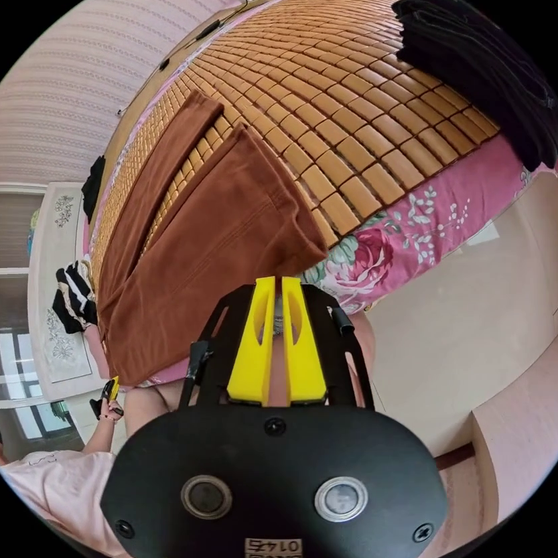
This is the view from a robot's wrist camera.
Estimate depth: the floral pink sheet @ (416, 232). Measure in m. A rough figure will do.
Approximately 0.15 m.

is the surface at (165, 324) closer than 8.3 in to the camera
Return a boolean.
False

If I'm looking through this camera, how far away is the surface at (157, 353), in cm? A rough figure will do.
It's 37 cm away.

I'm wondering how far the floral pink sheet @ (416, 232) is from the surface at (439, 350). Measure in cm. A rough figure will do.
68 cm or so.

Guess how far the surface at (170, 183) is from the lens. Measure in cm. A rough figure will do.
Maybe 32 cm.

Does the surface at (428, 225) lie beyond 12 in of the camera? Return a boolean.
False

